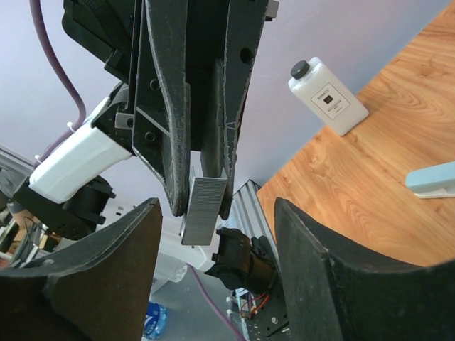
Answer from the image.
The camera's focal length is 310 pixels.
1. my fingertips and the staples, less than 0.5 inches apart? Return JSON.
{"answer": false}
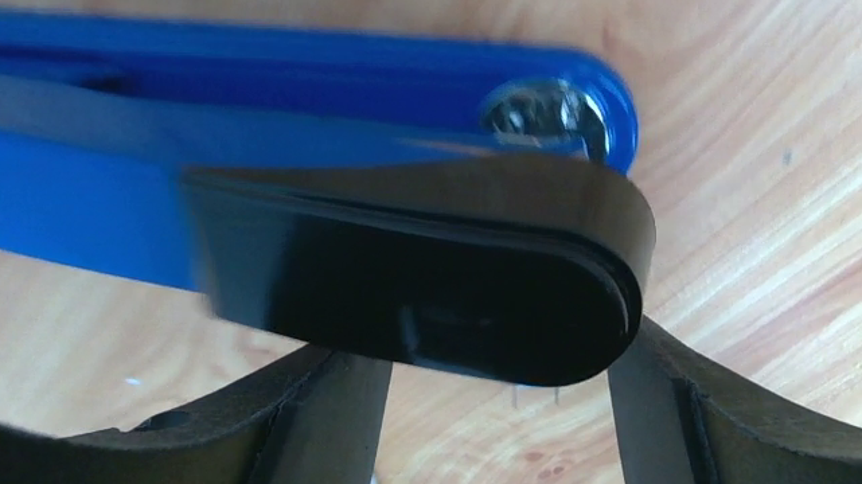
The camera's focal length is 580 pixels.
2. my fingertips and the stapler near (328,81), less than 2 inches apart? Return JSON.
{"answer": false}
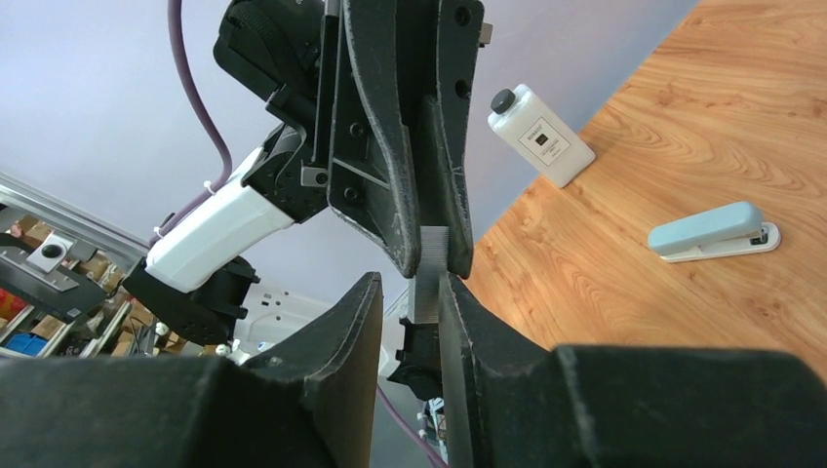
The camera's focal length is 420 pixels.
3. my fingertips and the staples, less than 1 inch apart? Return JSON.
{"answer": true}
